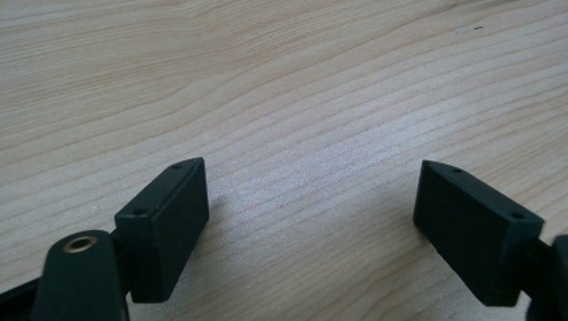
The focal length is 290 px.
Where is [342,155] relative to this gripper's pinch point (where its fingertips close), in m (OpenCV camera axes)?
(0.015, -0.010, 0.009)

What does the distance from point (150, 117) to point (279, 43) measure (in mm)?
74

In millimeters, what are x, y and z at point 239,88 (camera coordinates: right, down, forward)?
(-21, -34, 138)

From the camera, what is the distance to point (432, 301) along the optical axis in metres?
0.10

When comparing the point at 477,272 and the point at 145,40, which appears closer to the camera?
the point at 477,272

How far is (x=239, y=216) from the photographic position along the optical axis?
11.1 cm

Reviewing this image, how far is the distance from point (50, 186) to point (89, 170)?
0.01m

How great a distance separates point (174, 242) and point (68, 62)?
13.1cm

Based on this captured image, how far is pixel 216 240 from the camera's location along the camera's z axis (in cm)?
10.6

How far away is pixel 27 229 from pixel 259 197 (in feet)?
0.28

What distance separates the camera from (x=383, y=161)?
0.400 ft

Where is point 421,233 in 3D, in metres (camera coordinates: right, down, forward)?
(0.051, 0.027, 0.109)

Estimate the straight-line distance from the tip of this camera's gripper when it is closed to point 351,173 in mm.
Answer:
19

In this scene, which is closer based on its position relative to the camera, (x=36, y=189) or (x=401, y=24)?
(x=36, y=189)

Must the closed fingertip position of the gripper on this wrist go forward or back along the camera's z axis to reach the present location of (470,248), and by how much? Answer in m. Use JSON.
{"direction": "back", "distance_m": 0.043}

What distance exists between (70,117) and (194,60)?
62 mm

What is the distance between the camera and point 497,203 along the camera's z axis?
0.216 feet

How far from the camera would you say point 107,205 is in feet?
0.36

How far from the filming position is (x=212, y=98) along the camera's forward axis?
135 millimetres

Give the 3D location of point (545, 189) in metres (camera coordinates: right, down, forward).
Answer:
(0.106, 0.012, 0.117)

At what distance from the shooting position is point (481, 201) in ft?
0.22

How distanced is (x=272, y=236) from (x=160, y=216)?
53 millimetres

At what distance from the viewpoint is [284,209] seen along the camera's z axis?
11.2 centimetres

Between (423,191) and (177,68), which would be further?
(177,68)

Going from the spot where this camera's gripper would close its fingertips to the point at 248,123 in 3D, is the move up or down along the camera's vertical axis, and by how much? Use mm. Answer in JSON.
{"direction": "up", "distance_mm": 24}

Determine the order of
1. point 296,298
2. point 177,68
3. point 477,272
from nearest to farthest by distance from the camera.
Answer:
point 477,272 → point 296,298 → point 177,68

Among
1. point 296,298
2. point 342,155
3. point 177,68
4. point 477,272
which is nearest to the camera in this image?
point 477,272
